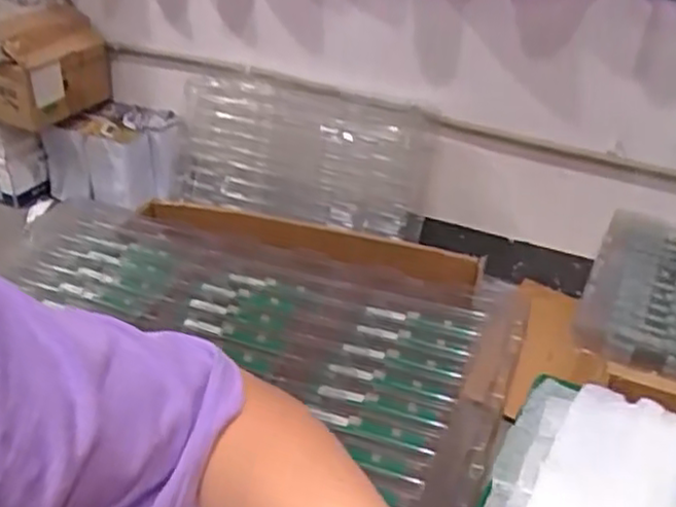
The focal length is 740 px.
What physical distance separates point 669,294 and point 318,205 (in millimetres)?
769

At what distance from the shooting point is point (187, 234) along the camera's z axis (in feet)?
3.24

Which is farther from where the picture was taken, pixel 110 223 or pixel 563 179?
pixel 563 179

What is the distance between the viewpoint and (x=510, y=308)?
0.86m

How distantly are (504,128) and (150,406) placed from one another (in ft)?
4.73

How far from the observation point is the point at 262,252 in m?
0.95

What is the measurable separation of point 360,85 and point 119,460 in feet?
4.90

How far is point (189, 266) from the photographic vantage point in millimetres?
946

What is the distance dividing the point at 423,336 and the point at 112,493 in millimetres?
578

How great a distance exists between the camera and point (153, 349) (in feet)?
1.10

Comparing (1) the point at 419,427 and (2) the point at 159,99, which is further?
(2) the point at 159,99

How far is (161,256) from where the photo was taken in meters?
0.97

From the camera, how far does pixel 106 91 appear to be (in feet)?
6.58

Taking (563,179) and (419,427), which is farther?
(563,179)

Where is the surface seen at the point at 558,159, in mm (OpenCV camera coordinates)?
(485, -206, 1636)

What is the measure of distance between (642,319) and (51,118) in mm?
1487

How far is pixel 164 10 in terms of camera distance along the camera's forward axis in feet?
6.04

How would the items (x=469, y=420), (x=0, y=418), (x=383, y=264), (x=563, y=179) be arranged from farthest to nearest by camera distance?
1. (x=563, y=179)
2. (x=383, y=264)
3. (x=469, y=420)
4. (x=0, y=418)

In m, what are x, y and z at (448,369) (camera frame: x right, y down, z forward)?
(0.118, 0.124, 0.787)

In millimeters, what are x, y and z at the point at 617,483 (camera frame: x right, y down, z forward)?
(138, 113, 363)

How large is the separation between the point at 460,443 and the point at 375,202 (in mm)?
1016

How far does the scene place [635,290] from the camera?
4.833 ft

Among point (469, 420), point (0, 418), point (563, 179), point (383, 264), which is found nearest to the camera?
point (0, 418)
